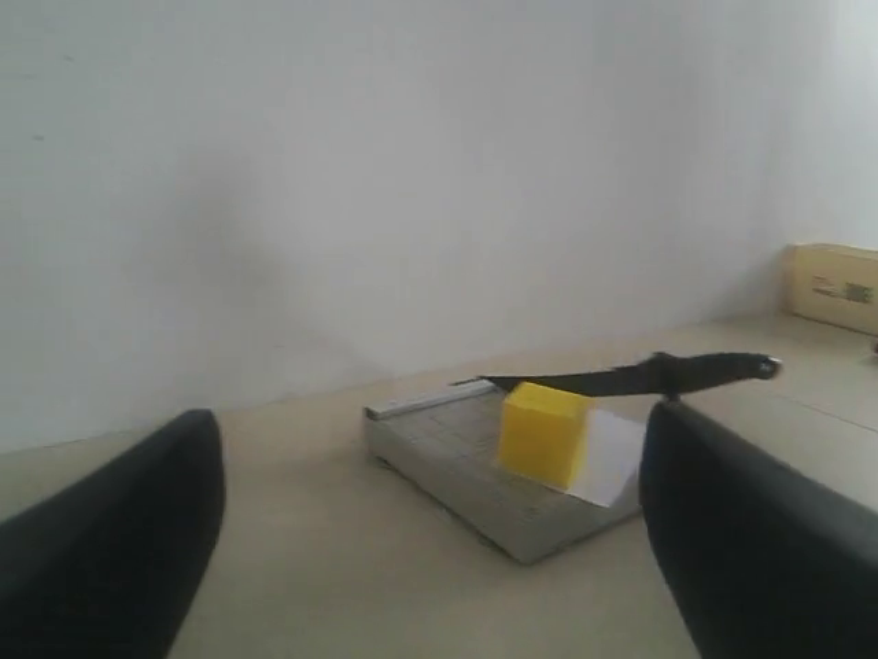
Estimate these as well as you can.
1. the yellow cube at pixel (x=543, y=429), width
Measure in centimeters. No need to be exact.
About 7 centimeters.
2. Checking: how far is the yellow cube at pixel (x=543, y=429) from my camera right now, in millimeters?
About 550 millimeters.
